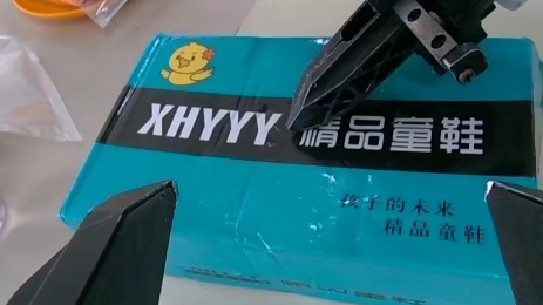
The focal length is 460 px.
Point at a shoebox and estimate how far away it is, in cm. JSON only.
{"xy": [250, 223], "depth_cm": 20.9}
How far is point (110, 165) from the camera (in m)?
0.245
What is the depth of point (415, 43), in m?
0.190
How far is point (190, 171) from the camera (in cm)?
23.1
